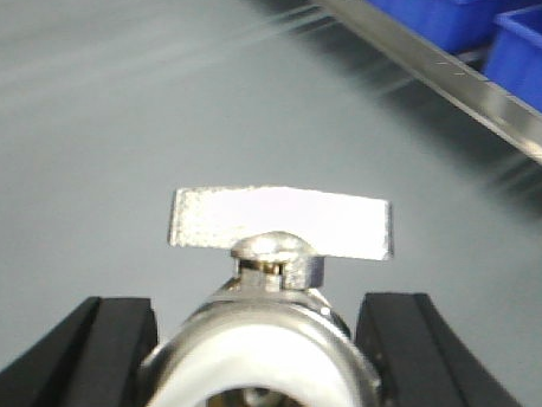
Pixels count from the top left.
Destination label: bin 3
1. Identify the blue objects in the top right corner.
plastic bins
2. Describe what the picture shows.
A gripper with dark fingers holds a shiny silver valve with a flat handle above a plain grey surface, with blue plastic bins beyond a metal rail at the top right.
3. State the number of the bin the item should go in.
bin 3
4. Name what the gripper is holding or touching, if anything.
a shiny metal valve
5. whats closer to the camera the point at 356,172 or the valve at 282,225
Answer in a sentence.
Between the point at 356,172 and the valve at 282,225, the one that comes first in depth is the valve at 282,225.
